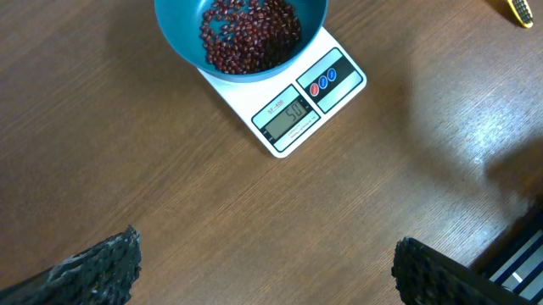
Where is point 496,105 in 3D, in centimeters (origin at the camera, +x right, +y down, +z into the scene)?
(29.1, -6.2, 35.3)

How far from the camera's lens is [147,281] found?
13.05 inches

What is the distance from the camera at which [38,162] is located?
0.350 m

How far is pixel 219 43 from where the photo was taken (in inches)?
12.67

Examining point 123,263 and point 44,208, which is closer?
point 123,263

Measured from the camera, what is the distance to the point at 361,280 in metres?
0.330

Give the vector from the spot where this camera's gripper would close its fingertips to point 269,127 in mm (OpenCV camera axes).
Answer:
(-2, -64, 238)

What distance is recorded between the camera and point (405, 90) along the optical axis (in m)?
0.357

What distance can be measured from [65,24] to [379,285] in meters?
0.532

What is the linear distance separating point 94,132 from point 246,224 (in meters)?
0.229

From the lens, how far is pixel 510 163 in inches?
13.57

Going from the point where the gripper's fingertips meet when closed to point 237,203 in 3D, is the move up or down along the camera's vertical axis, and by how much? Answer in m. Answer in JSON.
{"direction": "down", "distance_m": 0.029}

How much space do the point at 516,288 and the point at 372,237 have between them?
0.537ft

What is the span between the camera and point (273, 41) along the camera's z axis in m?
0.321

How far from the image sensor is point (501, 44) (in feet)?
1.191

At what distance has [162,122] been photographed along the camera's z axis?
0.355m

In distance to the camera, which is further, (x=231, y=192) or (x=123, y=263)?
(x=231, y=192)

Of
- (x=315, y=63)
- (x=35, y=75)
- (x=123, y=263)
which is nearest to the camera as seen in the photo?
(x=123, y=263)

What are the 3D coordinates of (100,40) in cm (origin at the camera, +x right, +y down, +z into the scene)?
(-23.2, -15.3, 36.9)

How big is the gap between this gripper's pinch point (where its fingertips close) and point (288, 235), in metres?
0.252

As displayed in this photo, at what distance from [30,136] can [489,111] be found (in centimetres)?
59.8

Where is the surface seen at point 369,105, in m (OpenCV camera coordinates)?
(0.126, -0.061, 0.355)

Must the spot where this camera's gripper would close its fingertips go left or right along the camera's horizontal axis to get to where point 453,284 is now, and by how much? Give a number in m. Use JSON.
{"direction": "right", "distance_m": 0.048}

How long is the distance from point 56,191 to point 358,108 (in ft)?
1.310

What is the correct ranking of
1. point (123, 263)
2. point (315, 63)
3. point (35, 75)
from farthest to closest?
point (35, 75), point (315, 63), point (123, 263)

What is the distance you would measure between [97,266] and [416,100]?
14.93 inches

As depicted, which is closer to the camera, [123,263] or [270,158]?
[123,263]
